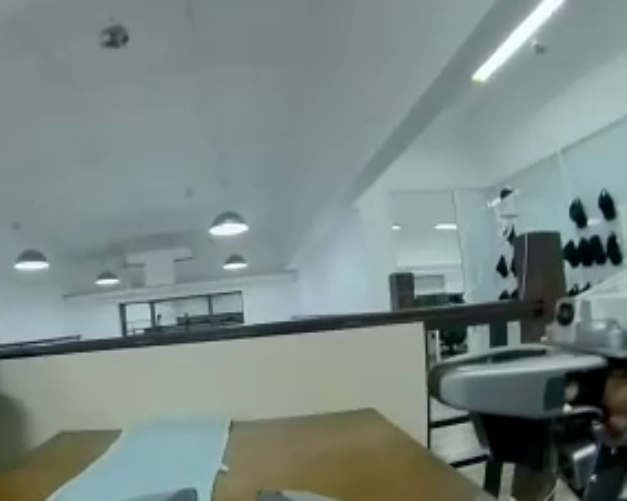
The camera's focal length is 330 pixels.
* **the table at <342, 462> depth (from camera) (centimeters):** 57
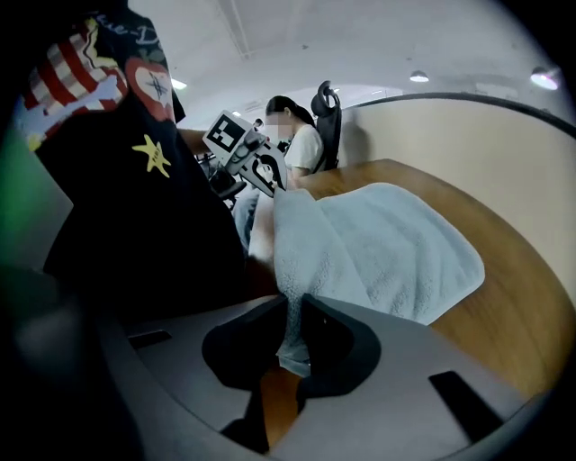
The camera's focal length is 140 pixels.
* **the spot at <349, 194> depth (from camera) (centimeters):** 32
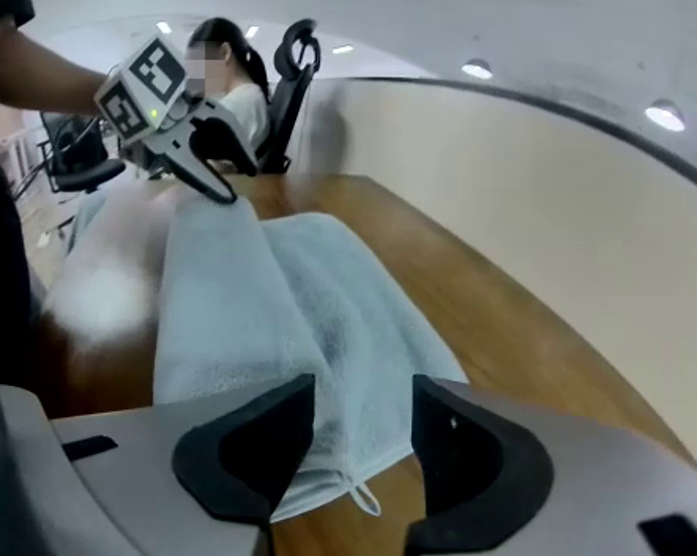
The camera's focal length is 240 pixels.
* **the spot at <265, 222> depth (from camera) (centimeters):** 32
